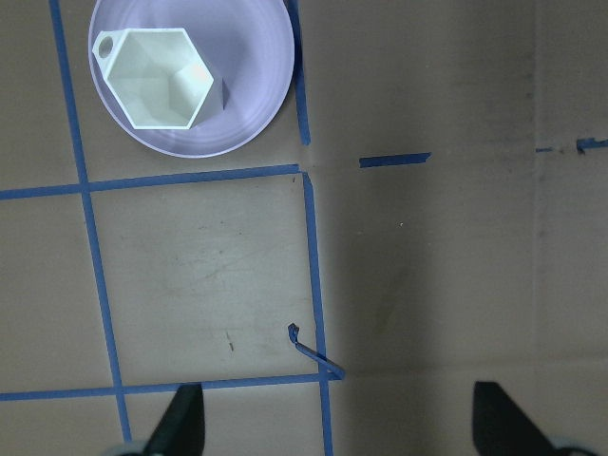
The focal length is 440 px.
[INFO] depth of point x=147, y=312: 49.5 cm
[INFO] Distance (point x=82, y=187, point x=147, y=312): 15.3 cm
[INFO] point x=433, y=71 range from camera: 44.0 cm
[INFO] range point x=433, y=71 to point x=67, y=71: 37.1 cm
[INFO] point x=577, y=15 depth (from camera): 42.8 cm
[INFO] line length point x=485, y=318 to point x=123, y=227: 41.1 cm
[INFO] point x=82, y=187 observed depth: 47.0 cm
[INFO] sensor-to-point x=67, y=71 distance: 44.8 cm
